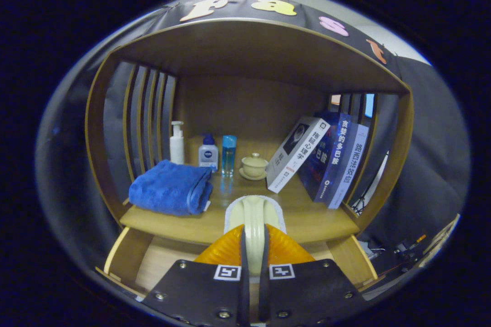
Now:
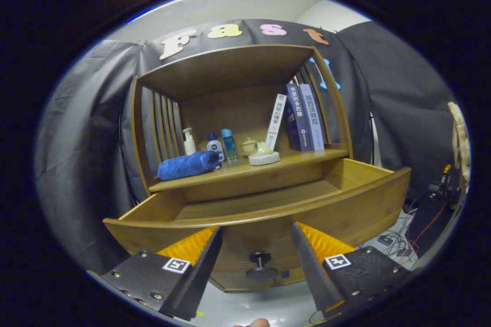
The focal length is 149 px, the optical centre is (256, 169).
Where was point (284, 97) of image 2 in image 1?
[326, 126]
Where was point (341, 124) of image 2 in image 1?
[372, 204]
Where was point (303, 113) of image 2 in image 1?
[339, 161]
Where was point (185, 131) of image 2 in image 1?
[175, 124]
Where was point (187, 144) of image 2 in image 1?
[174, 143]
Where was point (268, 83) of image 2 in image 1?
[309, 86]
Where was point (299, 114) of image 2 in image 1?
[334, 162]
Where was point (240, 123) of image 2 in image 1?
[252, 126]
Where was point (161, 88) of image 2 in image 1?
[152, 61]
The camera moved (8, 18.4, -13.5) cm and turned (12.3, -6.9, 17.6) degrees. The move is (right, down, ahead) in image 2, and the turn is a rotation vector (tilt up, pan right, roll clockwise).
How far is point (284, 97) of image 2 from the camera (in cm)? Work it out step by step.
In image 1: (326, 126)
Lens distortion: too large to triangulate
Depth ≈ 45.8 cm
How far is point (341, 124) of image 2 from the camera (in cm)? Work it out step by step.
In image 1: (372, 204)
Lens distortion: too large to triangulate
Depth ≈ 32.9 cm
